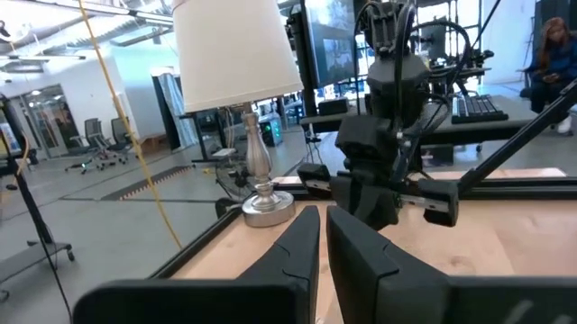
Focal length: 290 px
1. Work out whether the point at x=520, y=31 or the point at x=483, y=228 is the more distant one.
The point at x=520, y=31.
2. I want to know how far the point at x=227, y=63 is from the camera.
Approximately 53.6cm.
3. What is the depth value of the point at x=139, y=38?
Approximately 553.9cm.
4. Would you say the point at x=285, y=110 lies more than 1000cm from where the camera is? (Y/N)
N.
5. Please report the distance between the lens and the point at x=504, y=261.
Approximately 42.9cm.
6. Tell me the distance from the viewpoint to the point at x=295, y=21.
Approximately 103.3cm.
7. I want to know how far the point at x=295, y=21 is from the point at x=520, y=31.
Approximately 457.8cm.
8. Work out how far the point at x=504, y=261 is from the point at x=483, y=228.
Approximately 10.0cm.
